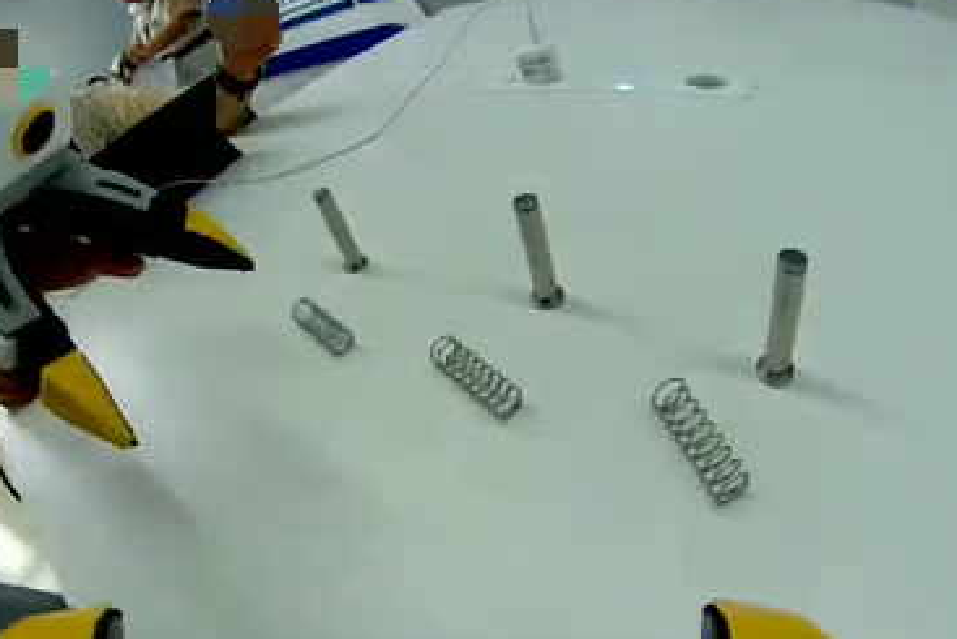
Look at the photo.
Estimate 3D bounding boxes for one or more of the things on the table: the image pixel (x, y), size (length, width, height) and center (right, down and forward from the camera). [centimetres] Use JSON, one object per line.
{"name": "metal pin", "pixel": [775, 366], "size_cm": [1.5, 1.0, 5.7], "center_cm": [11.7, 0.1, 18.6]}

